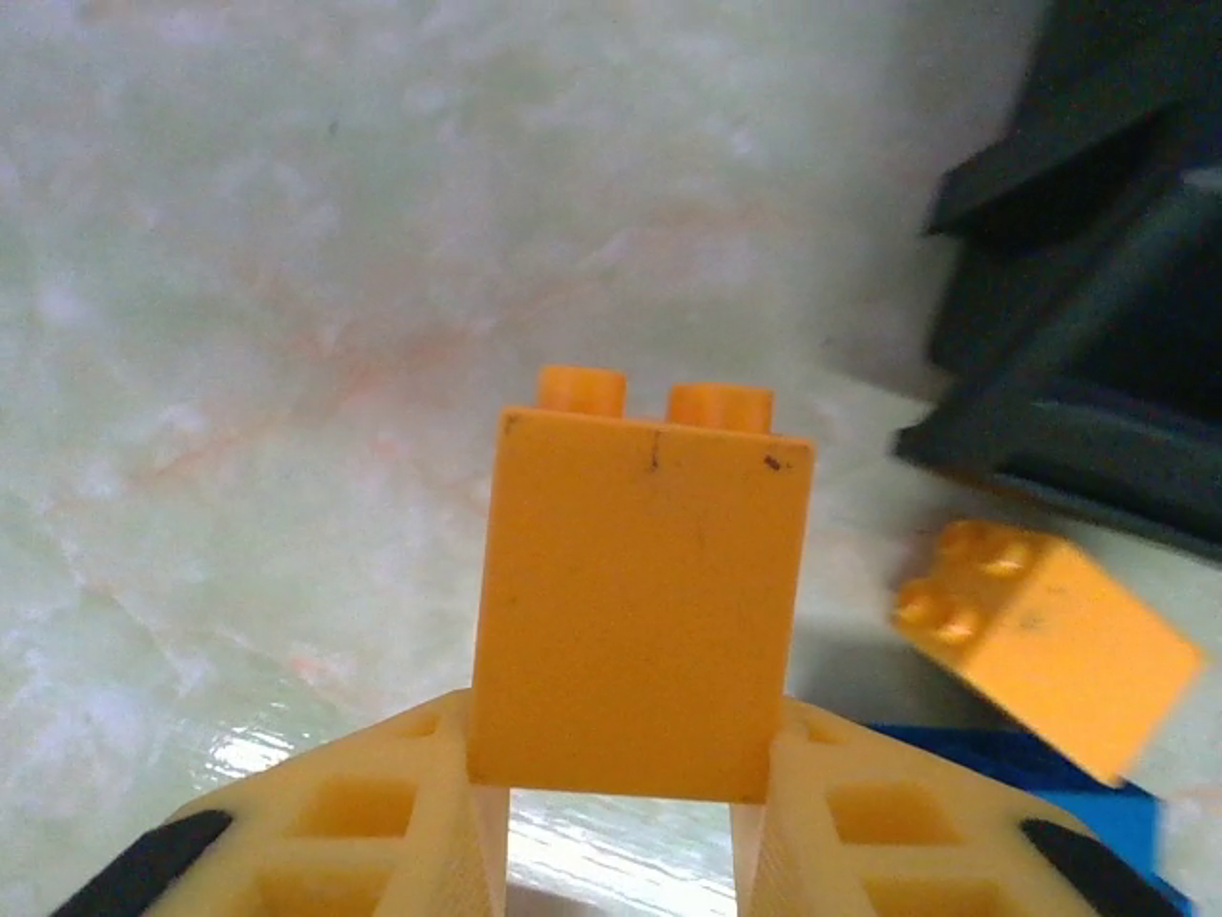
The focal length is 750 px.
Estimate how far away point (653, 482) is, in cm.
7.6
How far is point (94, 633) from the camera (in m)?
0.157
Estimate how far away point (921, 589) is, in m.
0.161
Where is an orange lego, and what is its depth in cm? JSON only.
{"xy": [642, 602], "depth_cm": 7.6}
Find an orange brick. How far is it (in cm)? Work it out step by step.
Position in the image: (1041, 640)
Edges: (995, 704), (1095, 566)
Size in the image = √((1095 − 995)² + (704 − 566)²) = 170 px
Actual size ≈ 3.2 cm
Depth = focal length × actual size / size in the image = 750 × 3.2 / 170 = 14.1 cm
